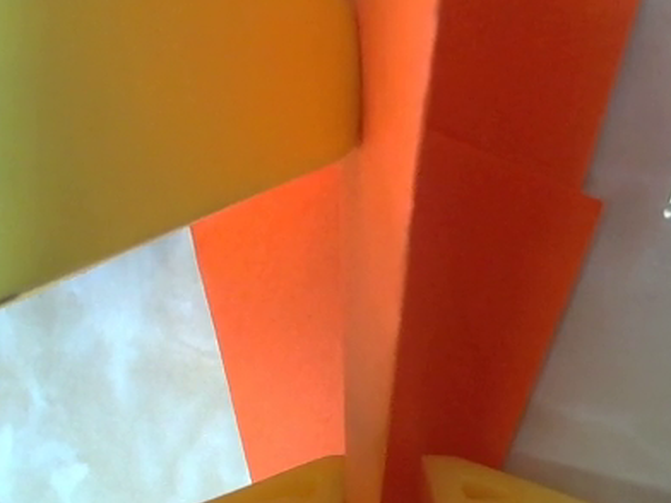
Q: What's the depth of the paper at pixel x=526, y=72 in this frame?
Options: 7.8 centimeters | 3.7 centimeters
A: 7.8 centimeters
Q: how far between the paper at pixel x=526, y=72 and pixel x=425, y=158
A: 1.6 centimeters
Q: Am I right that pixel x=17, y=426 is closer to the camera than pixel x=598, y=163, or not?
Options: No | Yes
A: No
Q: Quick one: depth of pixel x=516, y=201?
Options: 13.3 centimeters | 4.8 centimeters | 8.0 centimeters
A: 8.0 centimeters
Q: Which of pixel x=593, y=344 or pixel x=326, y=409 is the shorter distance from the camera?
Options: pixel x=593, y=344 | pixel x=326, y=409
A: pixel x=593, y=344
